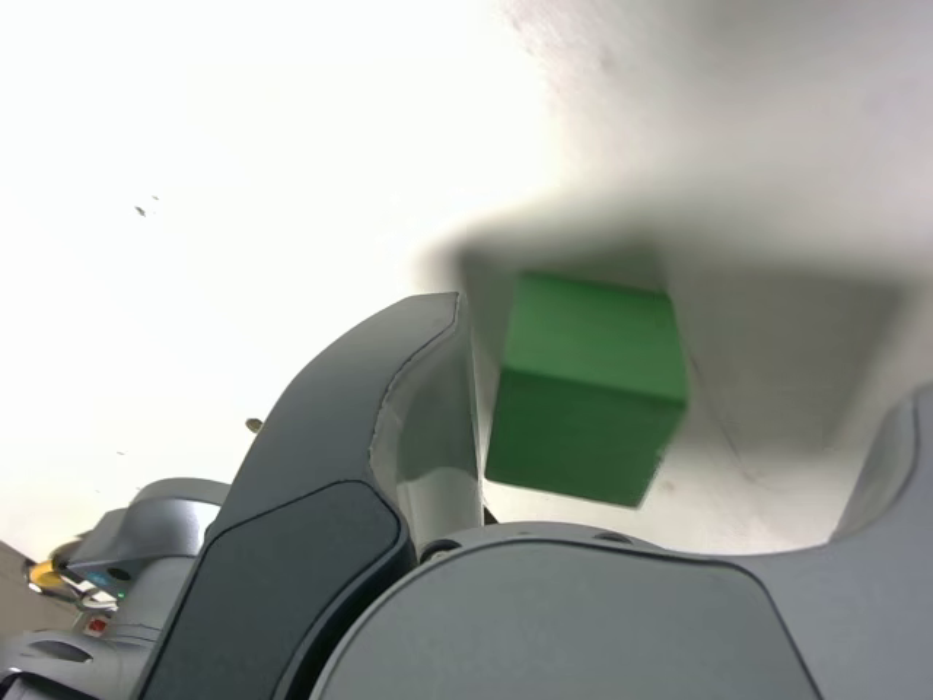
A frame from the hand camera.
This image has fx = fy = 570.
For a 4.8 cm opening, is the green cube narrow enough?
yes

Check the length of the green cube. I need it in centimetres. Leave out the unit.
5.2

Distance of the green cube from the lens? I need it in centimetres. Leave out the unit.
11.7

